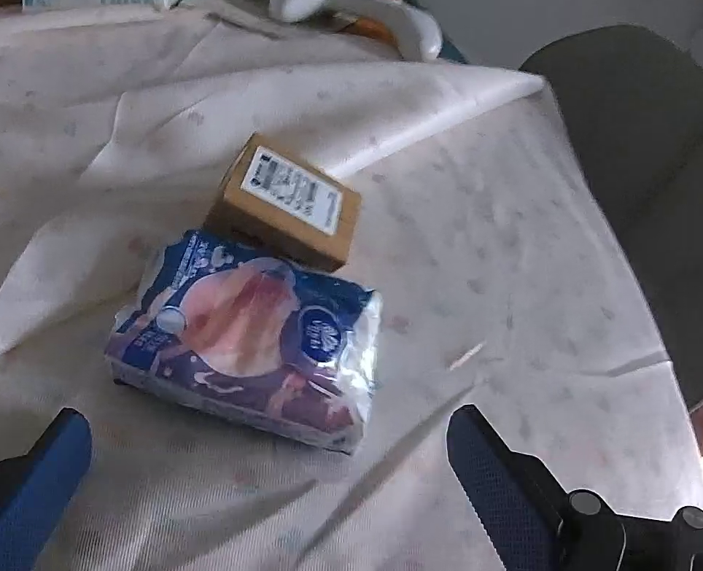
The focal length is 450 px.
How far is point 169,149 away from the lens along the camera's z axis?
0.178 meters

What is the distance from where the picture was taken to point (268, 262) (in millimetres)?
137

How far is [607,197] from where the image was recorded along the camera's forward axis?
52.3cm

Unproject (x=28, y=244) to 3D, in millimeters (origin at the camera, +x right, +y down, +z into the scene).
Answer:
(-113, -15, 127)

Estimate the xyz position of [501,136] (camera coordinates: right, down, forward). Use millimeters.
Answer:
(114, -107, 306)

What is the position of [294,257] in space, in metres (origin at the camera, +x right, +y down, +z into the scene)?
(-0.018, -0.009, 0.143)

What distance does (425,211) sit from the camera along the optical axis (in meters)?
0.213

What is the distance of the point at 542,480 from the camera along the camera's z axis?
8.0 centimetres

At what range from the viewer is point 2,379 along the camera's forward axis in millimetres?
100

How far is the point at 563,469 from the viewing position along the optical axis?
0.476 ft

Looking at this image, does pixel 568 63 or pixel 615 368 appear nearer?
pixel 615 368

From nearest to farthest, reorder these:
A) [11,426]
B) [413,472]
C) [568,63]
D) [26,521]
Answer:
[26,521] < [11,426] < [413,472] < [568,63]

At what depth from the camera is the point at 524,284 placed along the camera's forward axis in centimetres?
20.4

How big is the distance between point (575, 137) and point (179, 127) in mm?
524

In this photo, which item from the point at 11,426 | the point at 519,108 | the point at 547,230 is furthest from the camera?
the point at 519,108

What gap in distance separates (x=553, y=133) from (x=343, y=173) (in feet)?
0.840

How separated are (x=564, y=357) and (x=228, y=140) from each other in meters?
0.180

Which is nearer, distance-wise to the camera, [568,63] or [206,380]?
[206,380]

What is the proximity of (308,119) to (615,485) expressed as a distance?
21.8 centimetres

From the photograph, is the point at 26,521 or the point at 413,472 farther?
the point at 413,472

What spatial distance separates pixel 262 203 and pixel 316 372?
0.174ft

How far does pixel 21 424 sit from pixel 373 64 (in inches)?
10.21

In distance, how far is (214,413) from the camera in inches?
4.38
